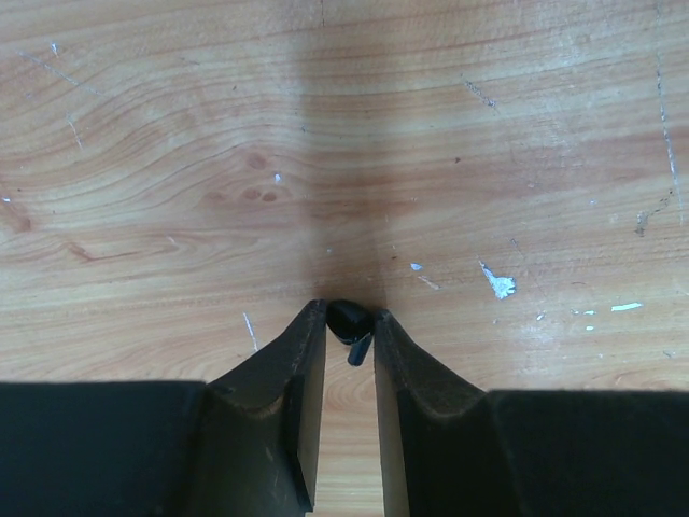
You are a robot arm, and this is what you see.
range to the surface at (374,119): 0.107m
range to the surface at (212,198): 0.127m
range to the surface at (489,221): 0.122m
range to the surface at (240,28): 0.097m
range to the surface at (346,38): 0.096m
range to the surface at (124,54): 0.104m
